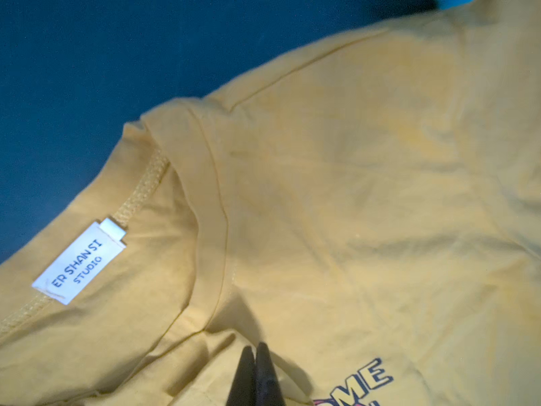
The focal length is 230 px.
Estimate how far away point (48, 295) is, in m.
0.108
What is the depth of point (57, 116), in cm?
9.6
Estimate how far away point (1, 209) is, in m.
0.099
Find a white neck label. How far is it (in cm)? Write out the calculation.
Pixel: (79, 262)
Opposite edges: (47, 295), (119, 225)
Size in pixels = sqrt((119 - 47)^2 + (295 - 225)^2) = 100 px
Real size ≈ 4.6 cm
Distance = focal length * real size / size in pixels = 230 * 4.6 / 100 = 10.6 cm
